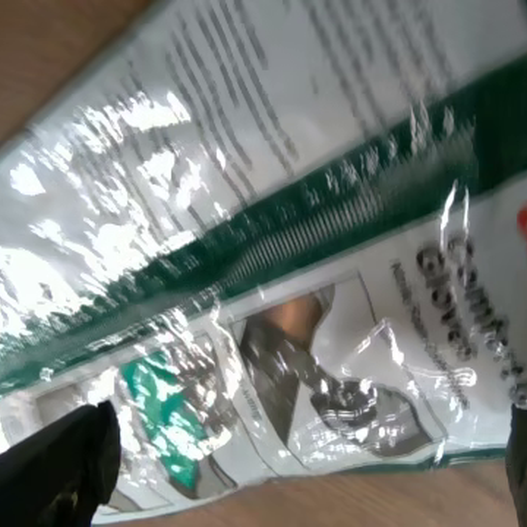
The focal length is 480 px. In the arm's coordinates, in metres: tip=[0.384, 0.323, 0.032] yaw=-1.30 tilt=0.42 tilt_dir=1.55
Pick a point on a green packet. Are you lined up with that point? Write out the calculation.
Green packet: pixel (294, 277)
Spot straight below the gripper: (357, 353)
Gap right in the image ≈ -0.018 m
Gap up in the image ≈ 0.018 m
Image right, in the arm's axes = (cos(yaw), sin(yaw)) = (cos(-1.30), sin(-1.30)) = (0.267, -0.964)
Image up, in the arm's axes = (-sin(yaw), cos(yaw)) = (0.964, 0.267)
Move = gap right * image right + gap up * image up = -0.018 * (0.267, -0.964) + 0.018 * (0.964, 0.267) = (0.013, 0.022) m
New position = tip + move = (0.384, 0.323) + (0.013, 0.022) = (0.397, 0.345) m
Distance to move = sqrt(0.013^2 + 0.022^2) = 0.026 m
Lined up (within 0.02 m)? 0.026 >= 0.02, so no
